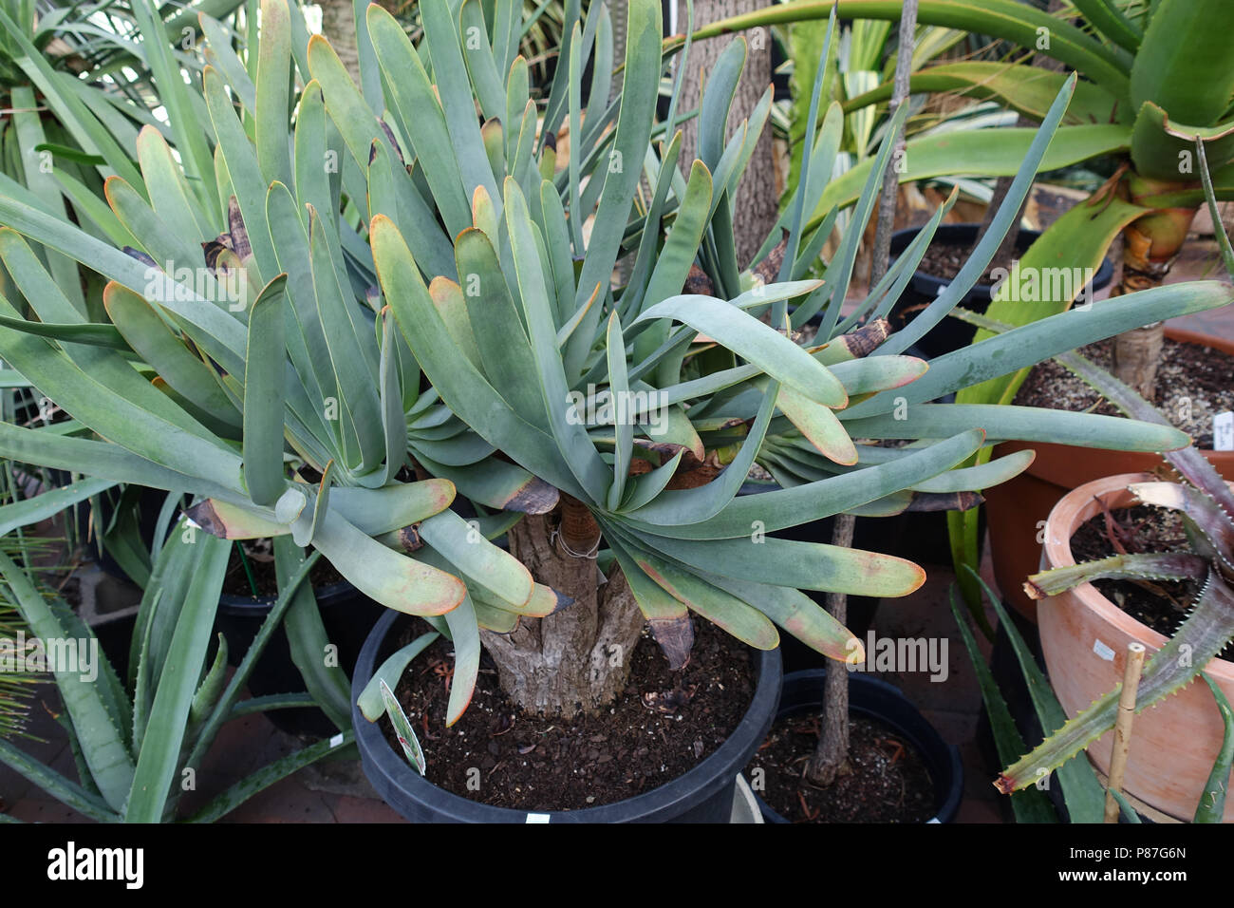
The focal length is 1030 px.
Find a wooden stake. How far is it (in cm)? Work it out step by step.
Position in the image: (1123, 728)
Edge pixels: (1109, 822), (1135, 643)
Apparent size = √((1135 − 1109)² + (822 − 643)²) = 181 px
Physical size ≈ 16.4 cm
Depth = focal length × physical size / apparent size = 1030 × 16.4 / 181 = 93.3 cm
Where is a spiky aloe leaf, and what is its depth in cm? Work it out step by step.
Position in the image: (1002, 724)
Edge pixels: (950, 588), (1039, 821)
Apparent size = √((1039 − 950)² + (821 − 588)²) = 249 px
Physical size ≈ 31.1 cm
Depth = focal length × physical size / apparent size = 1030 × 31.1 / 249 = 128.6 cm
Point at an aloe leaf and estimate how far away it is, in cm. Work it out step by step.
Position in the image: (822, 493)
Edge pixels: (640, 530), (980, 444)
Apparent size = √((980 − 640)² + (530 − 444)²) = 351 px
Physical size ≈ 28.3 cm
Depth = focal length × physical size / apparent size = 1030 × 28.3 / 351 = 83.0 cm
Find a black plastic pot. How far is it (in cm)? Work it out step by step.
Position in the image: (641, 808)
Edge pixels: (359, 748), (740, 767)
Apparent size = √((740 − 359)² + (767 − 748)²) = 381 px
Physical size ≈ 40.3 cm
Depth = focal length × physical size / apparent size = 1030 × 40.3 / 381 = 108.9 cm
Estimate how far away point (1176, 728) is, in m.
1.100
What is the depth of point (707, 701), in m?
1.209
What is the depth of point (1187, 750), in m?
1.102
